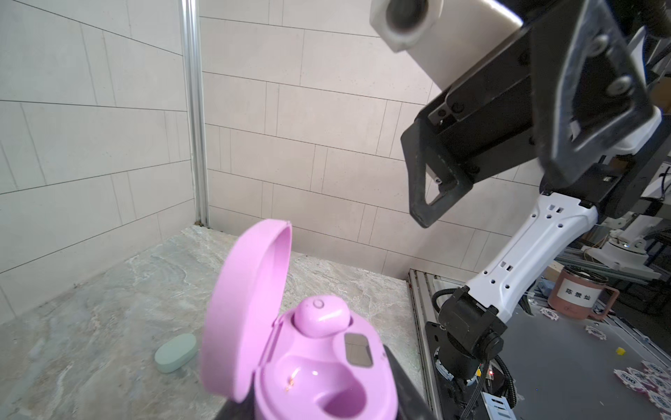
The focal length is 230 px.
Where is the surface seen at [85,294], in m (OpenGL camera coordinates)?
(-0.492, -0.142, -0.479)

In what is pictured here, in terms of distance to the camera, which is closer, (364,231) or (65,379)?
(65,379)

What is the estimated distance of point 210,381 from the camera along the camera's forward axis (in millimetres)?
62

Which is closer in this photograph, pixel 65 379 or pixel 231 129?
pixel 65 379

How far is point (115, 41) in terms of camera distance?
1.584ft

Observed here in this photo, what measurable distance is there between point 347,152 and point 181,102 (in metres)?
0.488

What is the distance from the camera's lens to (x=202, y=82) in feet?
2.214

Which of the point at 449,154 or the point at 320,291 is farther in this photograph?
the point at 320,291

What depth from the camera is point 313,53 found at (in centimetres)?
58.8

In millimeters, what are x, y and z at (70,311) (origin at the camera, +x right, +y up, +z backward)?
(-482, -161, -440)

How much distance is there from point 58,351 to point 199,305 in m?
0.203

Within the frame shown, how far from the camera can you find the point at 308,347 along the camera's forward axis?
7.5cm

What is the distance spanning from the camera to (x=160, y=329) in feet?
1.417

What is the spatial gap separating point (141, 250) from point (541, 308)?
111.7cm

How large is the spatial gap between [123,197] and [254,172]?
33.0 cm

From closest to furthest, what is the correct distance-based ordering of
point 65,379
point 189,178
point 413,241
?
point 65,379 → point 413,241 → point 189,178

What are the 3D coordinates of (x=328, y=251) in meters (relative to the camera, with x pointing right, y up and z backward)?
(0.007, -0.102, -0.781)

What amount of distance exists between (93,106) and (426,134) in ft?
2.110

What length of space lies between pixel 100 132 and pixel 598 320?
1.301m

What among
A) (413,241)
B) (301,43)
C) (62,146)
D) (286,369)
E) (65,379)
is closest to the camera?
(286,369)

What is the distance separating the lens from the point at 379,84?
57.9 centimetres

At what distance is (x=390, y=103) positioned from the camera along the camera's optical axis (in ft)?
1.927

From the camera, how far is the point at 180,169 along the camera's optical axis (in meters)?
0.714
